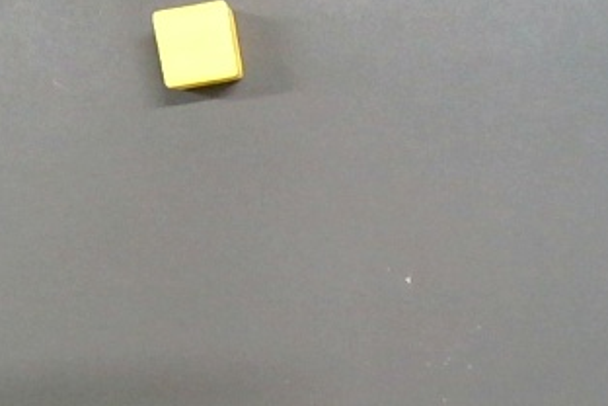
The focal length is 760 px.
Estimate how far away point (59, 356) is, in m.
0.606
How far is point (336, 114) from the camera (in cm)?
55.4
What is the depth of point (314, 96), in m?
0.552
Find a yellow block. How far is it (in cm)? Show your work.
Position in the image: (199, 53)
Opposite edges: (191, 6), (205, 85)
Apparent size = sqrt((205 - 191)^2 + (85 - 6)^2) = 80 px
True size ≈ 5.1 cm
Distance from the camera = focal length * true size / apparent size = 760 * 5.1 / 80 = 48.4 cm
